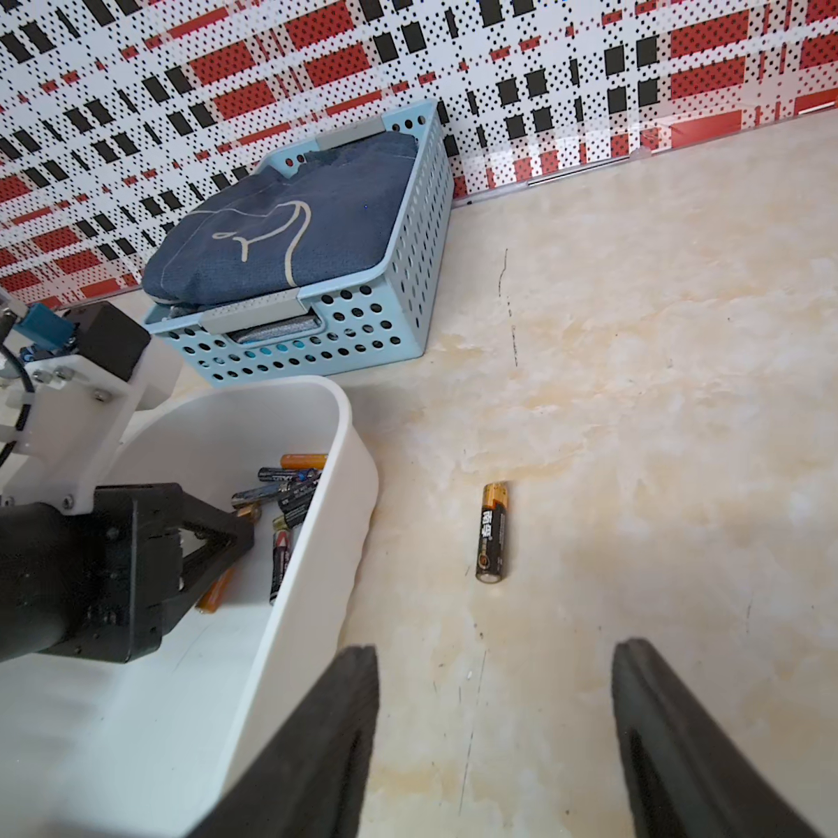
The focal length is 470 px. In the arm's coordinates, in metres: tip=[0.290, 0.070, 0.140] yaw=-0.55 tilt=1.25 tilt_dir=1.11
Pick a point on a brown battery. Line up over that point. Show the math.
Brown battery: pixel (496, 493)
Spot straight below the gripper: (581, 790)
Error right in the picture ~ -0.030 m
Error up in the picture ~ 0.126 m
Picture right, in the arm's axes = (cos(yaw), sin(yaw)) = (cos(-0.55), sin(-0.55)) = (0.853, -0.523)
Picture up, in the arm's axes = (-sin(yaw), cos(yaw)) = (0.523, 0.853)
Move = error right * picture right + error up * picture up = -0.030 * (0.853, -0.523) + 0.126 * (0.523, 0.853) = (0.040, 0.123) m
Goal = tip + move = (0.290, 0.070) + (0.040, 0.123) = (0.330, 0.193) m
Length of the move = sqrt(0.040**2 + 0.123**2) = 0.129 m
Lined up to begin with (within 0.02 m)? 0.129 >= 0.02, so no
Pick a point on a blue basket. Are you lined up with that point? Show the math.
Blue basket: pixel (370, 306)
Spot straight below the gripper: (581, 790)
Error right in the picture ~ -0.108 m
Error up in the picture ~ 0.253 m
Picture right, in the arm's axes = (cos(yaw), sin(yaw)) = (cos(-0.55), sin(-0.55)) = (0.853, -0.523)
Picture up, in the arm's axes = (-sin(yaw), cos(yaw)) = (0.523, 0.853)
Move = error right * picture right + error up * picture up = -0.108 * (0.853, -0.523) + 0.253 * (0.523, 0.853) = (0.040, 0.272) m
Goal = tip + move = (0.290, 0.070) + (0.040, 0.272) = (0.330, 0.342) m
Length of the move = sqrt(0.040**2 + 0.272**2) = 0.275 m
Lined up (within 0.02 m)? 0.275 >= 0.02, so no
